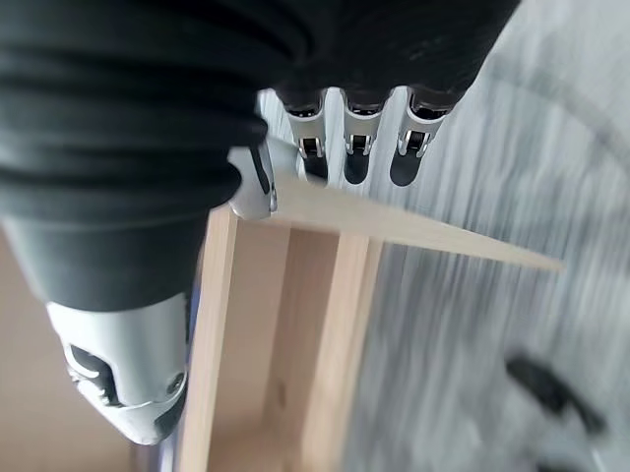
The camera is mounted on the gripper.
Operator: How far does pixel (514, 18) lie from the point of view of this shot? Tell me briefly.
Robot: About 631 millimetres from the camera.
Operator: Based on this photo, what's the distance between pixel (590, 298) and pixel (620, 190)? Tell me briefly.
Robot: Roughly 189 millimetres.
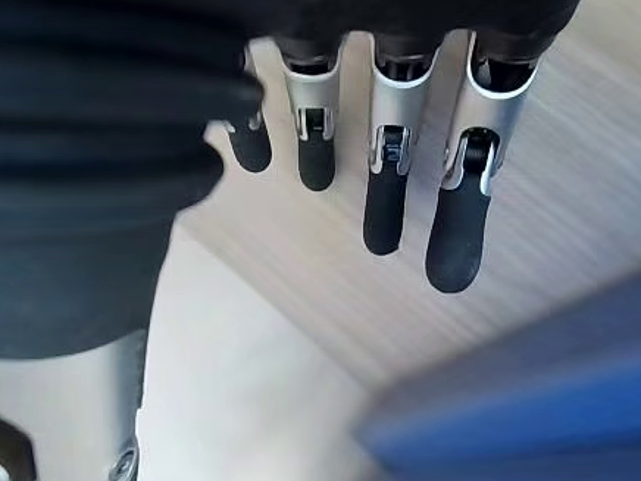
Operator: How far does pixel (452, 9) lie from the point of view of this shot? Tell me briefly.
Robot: About 84 millimetres from the camera.
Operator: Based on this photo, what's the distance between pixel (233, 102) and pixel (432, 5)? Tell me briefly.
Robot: Roughly 44 millimetres.
